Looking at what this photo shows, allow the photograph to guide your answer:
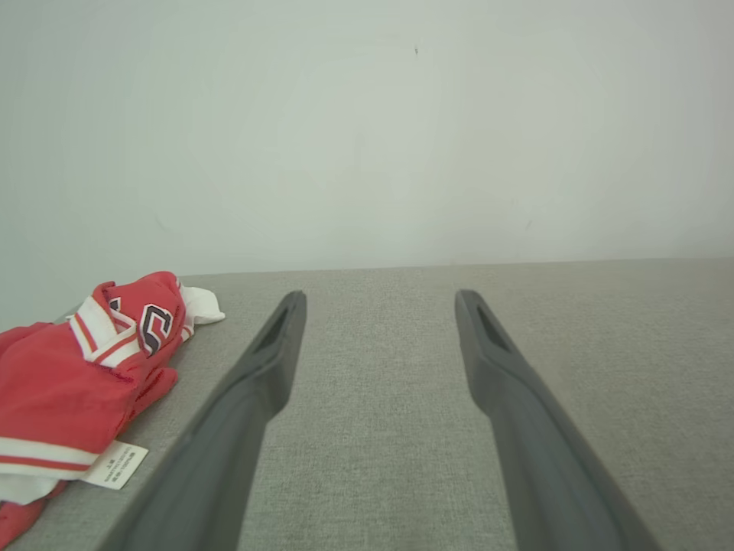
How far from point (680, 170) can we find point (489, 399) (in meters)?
0.682

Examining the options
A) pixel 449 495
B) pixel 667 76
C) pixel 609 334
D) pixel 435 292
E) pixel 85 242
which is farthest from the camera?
pixel 85 242

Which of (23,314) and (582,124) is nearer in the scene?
(582,124)

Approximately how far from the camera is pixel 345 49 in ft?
1.614

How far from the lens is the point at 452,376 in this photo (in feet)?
0.850

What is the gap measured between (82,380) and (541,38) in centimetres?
61.0

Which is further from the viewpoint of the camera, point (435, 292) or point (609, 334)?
point (435, 292)

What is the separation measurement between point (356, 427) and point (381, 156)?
41.7cm

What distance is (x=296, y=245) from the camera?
596 millimetres

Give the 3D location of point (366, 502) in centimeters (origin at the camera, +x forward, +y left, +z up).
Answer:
(18.6, 0.0, -11.9)

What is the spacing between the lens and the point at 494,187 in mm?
561

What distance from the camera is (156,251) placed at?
1.969 feet

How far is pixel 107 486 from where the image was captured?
0.201 metres

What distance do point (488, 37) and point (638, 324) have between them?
40.3 centimetres

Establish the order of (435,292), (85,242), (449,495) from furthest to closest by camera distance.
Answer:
(85,242), (435,292), (449,495)

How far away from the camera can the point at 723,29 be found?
0.474 meters

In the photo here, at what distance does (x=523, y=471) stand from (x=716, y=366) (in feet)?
0.976

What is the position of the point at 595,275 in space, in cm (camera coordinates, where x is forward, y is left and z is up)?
(39.6, -25.2, 0.0)

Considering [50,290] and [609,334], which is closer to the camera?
[609,334]

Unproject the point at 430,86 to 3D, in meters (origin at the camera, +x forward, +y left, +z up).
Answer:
(0.508, -0.088, 0.256)

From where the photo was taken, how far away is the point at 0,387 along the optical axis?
21.1 centimetres

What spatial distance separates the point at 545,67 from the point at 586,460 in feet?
1.891

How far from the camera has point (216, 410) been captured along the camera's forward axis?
0.222 feet
